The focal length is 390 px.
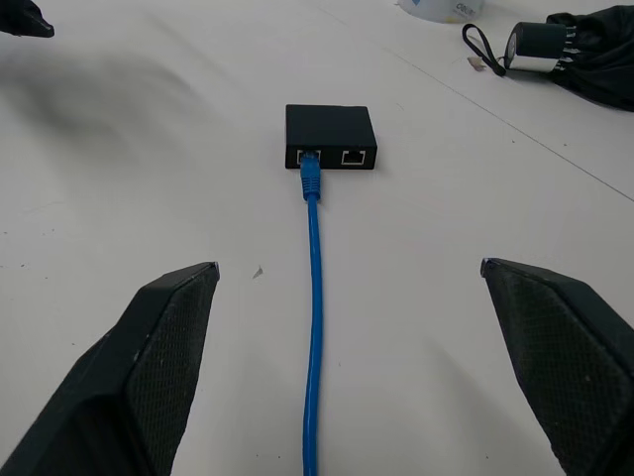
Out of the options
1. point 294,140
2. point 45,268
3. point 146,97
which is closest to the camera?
point 45,268

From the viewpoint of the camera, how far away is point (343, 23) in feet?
1.253

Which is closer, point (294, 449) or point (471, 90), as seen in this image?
point (294, 449)

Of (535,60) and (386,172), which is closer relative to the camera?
(386,172)

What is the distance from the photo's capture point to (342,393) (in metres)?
0.149

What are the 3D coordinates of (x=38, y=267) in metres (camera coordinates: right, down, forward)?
(-0.127, 0.014, 0.179)

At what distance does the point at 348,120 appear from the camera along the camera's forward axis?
245mm

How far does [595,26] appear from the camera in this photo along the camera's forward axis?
0.292 metres

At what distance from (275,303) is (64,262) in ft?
0.335

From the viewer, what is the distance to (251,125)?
0.260 metres

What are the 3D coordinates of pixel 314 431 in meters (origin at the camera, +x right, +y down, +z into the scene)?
(0.001, 0.069, 0.138)

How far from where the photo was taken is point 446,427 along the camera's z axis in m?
0.138

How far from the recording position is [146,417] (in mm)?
61

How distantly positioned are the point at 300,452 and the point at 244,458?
0.019m

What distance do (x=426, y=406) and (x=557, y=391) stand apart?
3.21 inches

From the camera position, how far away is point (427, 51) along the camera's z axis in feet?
1.149

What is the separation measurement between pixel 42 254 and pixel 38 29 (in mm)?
144

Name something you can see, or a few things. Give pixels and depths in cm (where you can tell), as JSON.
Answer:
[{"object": "blue Ethernet cable", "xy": [314, 298]}, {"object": "small black box", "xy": [329, 137], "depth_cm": 23.1}]
